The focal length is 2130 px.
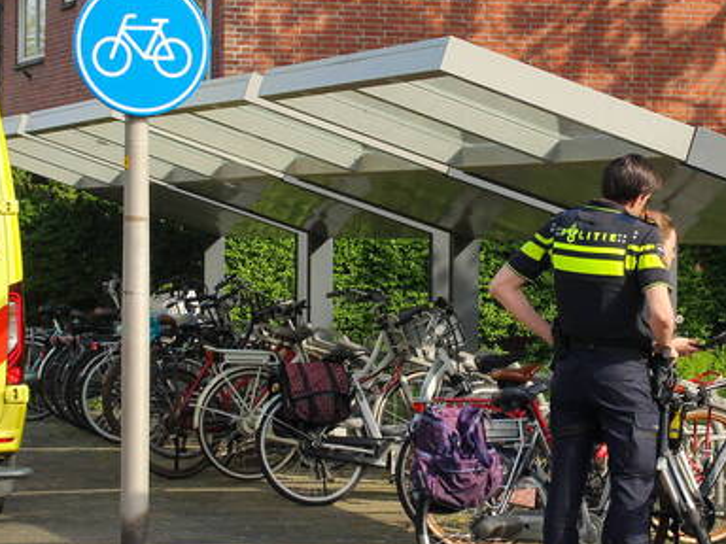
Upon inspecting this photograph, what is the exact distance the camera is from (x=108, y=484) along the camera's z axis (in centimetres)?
1413

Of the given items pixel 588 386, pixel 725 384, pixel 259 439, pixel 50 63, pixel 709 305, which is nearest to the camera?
pixel 588 386

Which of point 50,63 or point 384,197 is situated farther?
point 50,63

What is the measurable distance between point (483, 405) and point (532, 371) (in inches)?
25.7

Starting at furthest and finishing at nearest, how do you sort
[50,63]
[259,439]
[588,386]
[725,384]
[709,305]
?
[50,63], [709,305], [259,439], [725,384], [588,386]

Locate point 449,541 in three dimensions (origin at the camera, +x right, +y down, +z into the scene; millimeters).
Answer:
(372, 1160, 9187)

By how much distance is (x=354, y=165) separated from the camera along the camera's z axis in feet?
44.2

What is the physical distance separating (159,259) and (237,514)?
481 inches

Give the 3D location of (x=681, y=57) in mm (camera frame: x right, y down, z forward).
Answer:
(4346, -2930, 28799)

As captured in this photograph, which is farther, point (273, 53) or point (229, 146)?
point (273, 53)

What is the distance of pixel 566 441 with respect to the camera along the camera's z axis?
8.29m

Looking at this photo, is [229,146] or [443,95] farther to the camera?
[229,146]

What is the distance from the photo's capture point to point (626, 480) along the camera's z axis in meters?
8.16

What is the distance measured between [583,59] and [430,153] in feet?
54.3

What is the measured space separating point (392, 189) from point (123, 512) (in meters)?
5.21

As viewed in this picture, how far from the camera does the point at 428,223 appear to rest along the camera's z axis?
14.5 m

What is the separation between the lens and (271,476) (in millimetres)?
12599

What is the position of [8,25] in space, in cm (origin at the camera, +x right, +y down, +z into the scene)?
(-595, -415, 3616)

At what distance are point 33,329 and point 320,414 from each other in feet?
20.2

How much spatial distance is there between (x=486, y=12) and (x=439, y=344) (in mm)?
16046

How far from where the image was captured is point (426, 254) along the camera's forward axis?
2524cm

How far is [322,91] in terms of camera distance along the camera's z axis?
36.2 ft

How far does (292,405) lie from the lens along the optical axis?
41.4 feet
